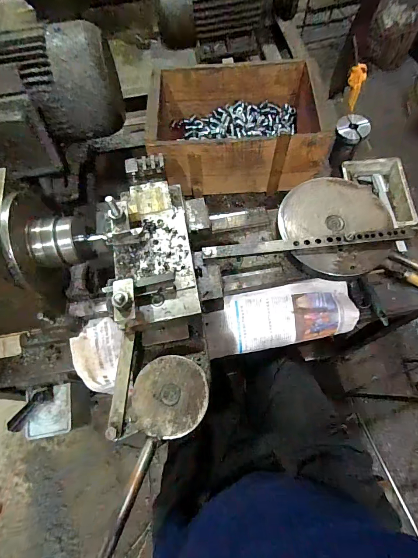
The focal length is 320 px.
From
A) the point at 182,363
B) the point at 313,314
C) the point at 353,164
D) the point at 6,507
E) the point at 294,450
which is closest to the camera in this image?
the point at 182,363

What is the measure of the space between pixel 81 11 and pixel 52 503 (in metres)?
1.75

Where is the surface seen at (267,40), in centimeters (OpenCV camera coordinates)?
(15.1, -61.8, 82.2)

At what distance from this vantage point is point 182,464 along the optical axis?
21.36 inches

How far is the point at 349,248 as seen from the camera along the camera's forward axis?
51.2cm

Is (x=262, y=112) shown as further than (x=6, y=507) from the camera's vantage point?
No

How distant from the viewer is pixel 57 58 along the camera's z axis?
0.54 meters

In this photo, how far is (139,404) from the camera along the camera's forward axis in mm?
410

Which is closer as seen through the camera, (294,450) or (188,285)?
(188,285)

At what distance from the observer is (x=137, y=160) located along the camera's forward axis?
1.840 ft

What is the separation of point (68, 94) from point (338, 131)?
0.56 meters

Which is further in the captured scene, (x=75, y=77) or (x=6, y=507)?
(x=6, y=507)

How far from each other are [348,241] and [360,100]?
2.18 metres

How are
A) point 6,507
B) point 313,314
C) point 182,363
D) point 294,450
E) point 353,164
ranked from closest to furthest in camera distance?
1. point 182,363
2. point 294,450
3. point 313,314
4. point 353,164
5. point 6,507

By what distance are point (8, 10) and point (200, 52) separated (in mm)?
685

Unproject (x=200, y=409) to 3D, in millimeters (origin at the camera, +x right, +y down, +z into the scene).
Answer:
(-11, 165, 402)

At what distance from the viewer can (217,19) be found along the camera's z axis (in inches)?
31.25

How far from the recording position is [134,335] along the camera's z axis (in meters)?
0.43

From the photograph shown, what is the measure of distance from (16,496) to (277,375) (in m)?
1.17

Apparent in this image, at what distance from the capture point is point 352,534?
376mm

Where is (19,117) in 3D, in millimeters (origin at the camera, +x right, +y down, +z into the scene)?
(-319, -272, 533)

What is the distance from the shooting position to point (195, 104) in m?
0.78

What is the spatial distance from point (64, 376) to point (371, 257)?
59.9 centimetres
